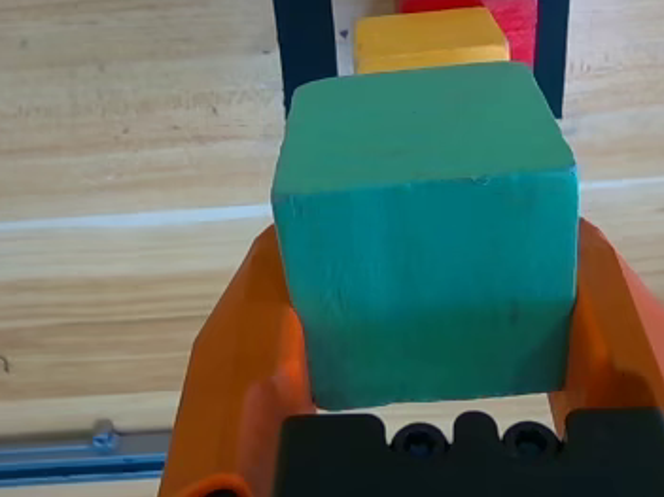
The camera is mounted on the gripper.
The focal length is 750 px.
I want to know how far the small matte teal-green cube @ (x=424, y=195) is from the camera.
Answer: 10.3 cm.
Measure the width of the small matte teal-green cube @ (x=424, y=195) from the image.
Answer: 4.3 cm.
